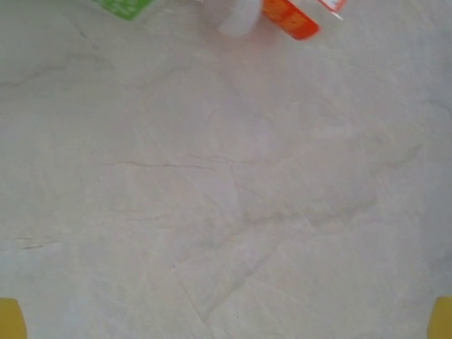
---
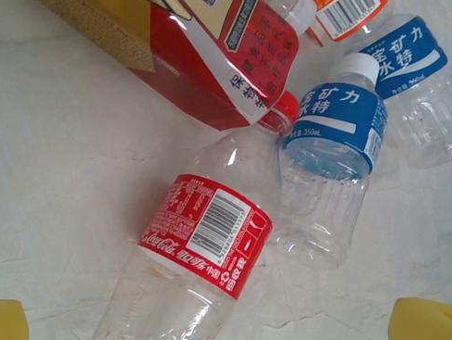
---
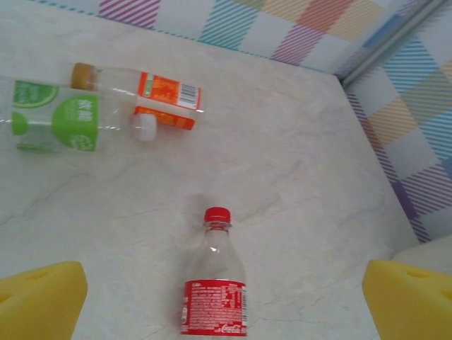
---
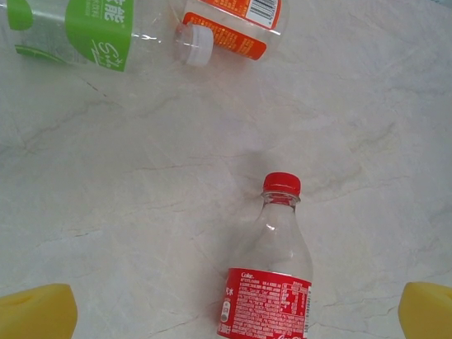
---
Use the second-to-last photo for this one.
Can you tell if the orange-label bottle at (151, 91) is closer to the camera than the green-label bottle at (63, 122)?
No.

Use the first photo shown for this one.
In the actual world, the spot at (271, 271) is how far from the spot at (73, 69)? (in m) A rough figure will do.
0.18

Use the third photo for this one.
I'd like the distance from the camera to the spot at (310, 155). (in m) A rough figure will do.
0.50

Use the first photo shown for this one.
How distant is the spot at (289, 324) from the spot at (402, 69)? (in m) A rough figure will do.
0.28

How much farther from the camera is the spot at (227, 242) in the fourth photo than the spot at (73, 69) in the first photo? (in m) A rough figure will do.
0.05

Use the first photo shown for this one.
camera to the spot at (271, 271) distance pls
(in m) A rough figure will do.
0.29

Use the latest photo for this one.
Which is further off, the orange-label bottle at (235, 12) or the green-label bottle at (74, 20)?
orange-label bottle

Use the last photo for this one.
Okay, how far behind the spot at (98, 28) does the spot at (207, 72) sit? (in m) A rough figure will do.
0.09

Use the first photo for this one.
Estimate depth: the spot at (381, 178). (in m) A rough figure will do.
0.37

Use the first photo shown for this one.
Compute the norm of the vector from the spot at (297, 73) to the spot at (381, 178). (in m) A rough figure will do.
0.14

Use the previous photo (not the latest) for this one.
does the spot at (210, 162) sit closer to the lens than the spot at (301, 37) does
Yes.

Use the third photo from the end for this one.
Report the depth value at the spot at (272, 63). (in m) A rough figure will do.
0.19

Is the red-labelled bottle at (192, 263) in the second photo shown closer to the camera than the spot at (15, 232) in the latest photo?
Yes.

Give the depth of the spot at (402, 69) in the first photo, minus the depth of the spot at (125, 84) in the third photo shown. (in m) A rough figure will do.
0.08

